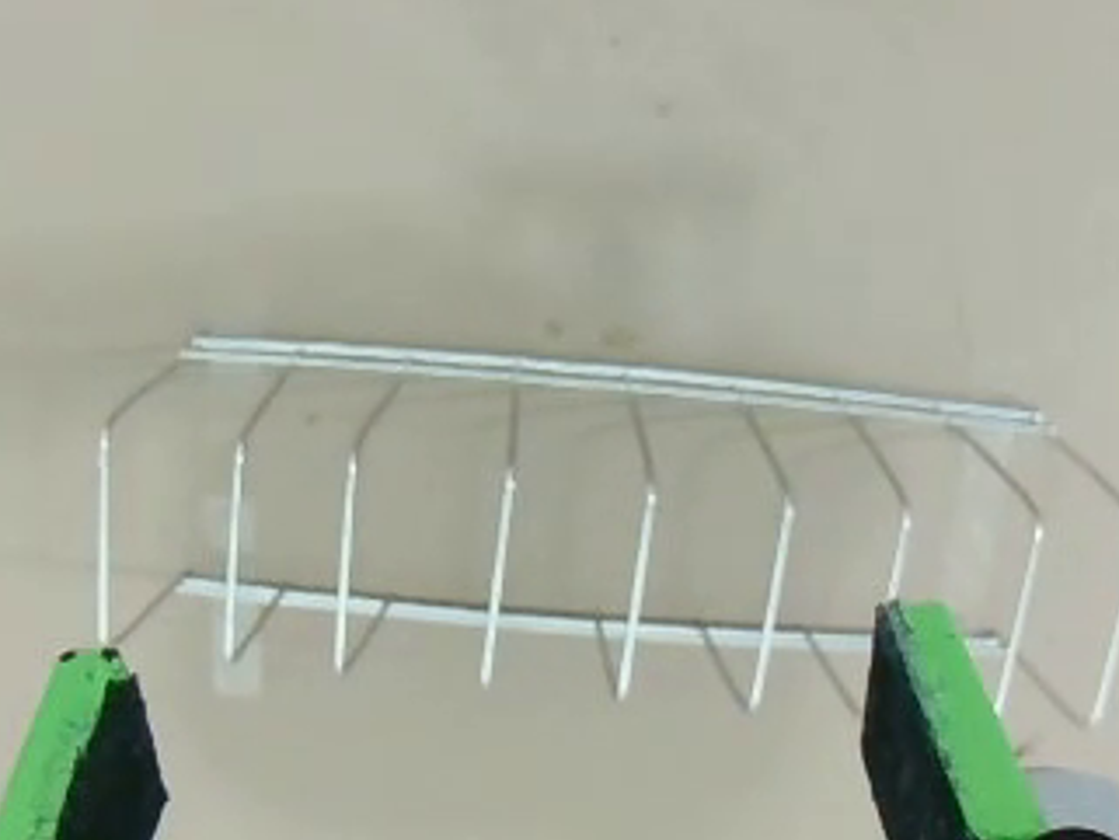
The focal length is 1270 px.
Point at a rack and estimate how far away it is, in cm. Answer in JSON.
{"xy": [503, 496], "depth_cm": 42.9}
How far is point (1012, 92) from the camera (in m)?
0.40
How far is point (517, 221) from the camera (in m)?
0.42
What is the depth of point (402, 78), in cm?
40.9
